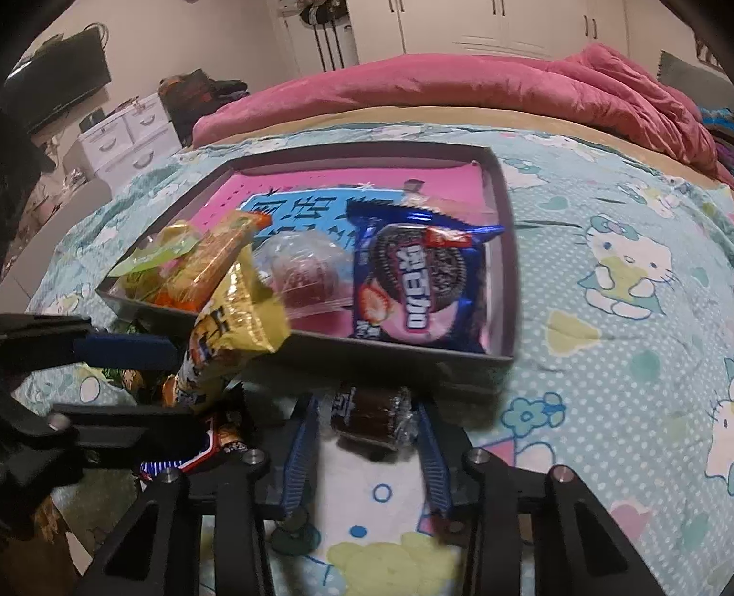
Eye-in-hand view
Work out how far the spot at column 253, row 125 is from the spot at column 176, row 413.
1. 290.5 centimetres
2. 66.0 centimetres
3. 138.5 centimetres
2. 66.0 centimetres
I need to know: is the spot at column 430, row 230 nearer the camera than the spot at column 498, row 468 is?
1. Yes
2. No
2. No
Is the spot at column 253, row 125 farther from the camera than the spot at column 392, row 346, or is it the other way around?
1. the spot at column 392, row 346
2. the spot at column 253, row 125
2. the spot at column 253, row 125
